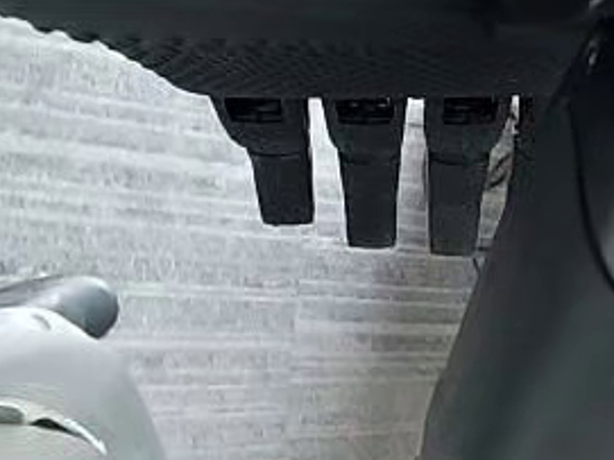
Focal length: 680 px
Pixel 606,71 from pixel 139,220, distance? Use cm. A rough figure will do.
The vector from pixel 606,71 to pixel 139,220 has a length of 57 cm.

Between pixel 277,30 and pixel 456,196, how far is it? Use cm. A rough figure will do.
The distance separating pixel 456,196 and pixel 277,30 is roughly 10 cm.

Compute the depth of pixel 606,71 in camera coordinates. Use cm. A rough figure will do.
The distance from the camera to pixel 606,71 is 6 cm.

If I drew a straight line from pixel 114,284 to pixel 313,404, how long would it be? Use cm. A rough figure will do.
Going straight from pixel 114,284 to pixel 313,404 covers 22 cm.

